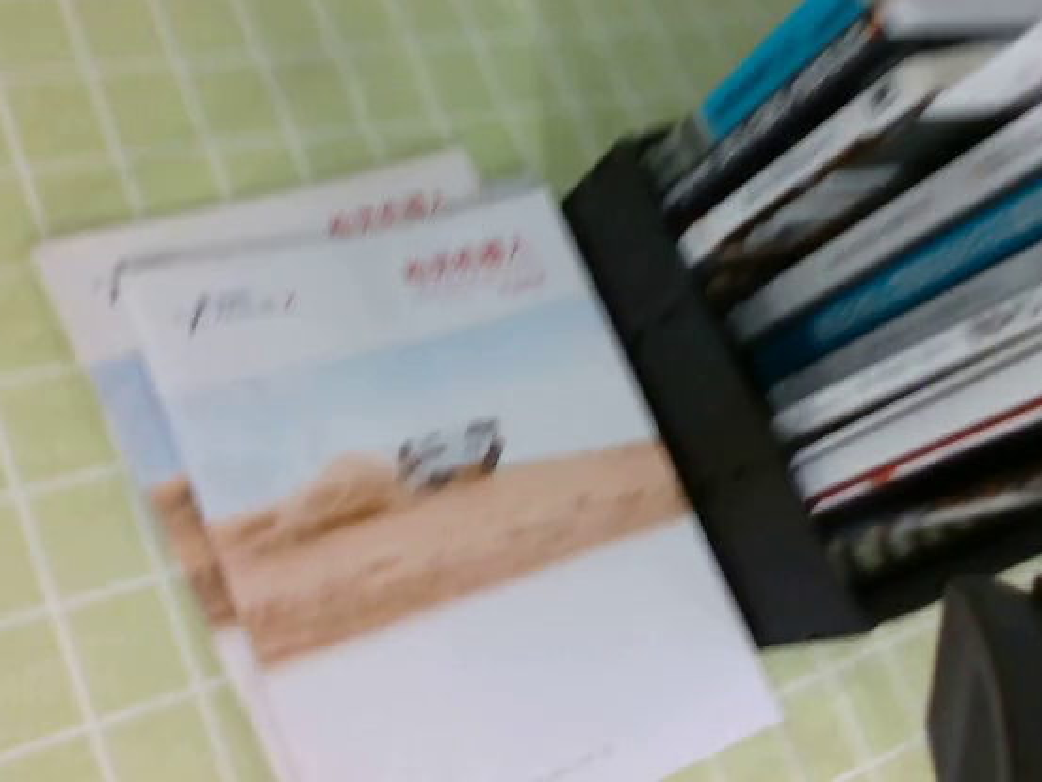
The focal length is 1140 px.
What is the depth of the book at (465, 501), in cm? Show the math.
True size ~ 21.4 cm
Edge pixels: (231, 585), (655, 433)
Apparent size = sqrt((655 - 231)**2 + (585 - 433)**2) = 450 px
Distance from the camera = focal length * true size / apparent size = 1140 * 21.4 / 450 = 54.2 cm
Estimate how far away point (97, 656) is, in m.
0.439
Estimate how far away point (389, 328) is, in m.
0.532
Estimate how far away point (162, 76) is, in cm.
53.3
